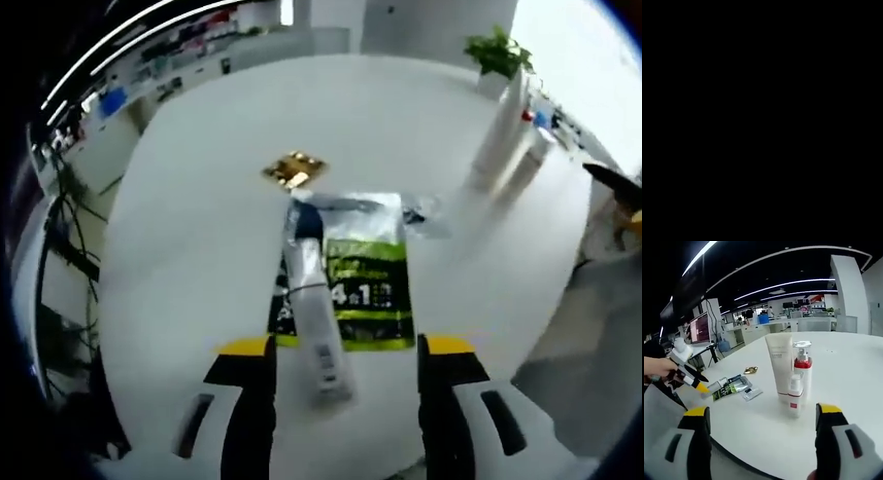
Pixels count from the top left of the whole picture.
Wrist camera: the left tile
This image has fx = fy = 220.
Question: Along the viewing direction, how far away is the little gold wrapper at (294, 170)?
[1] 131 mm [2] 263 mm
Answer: [2] 263 mm

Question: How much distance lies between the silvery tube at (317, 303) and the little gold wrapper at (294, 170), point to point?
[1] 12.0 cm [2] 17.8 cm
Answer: [2] 17.8 cm

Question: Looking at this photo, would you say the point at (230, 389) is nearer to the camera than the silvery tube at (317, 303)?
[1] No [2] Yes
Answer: [2] Yes

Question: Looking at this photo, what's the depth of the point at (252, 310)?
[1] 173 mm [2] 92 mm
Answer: [1] 173 mm

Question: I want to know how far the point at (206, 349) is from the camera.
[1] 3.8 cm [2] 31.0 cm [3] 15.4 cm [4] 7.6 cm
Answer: [3] 15.4 cm

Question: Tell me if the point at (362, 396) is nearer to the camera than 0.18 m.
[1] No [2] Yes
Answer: [2] Yes

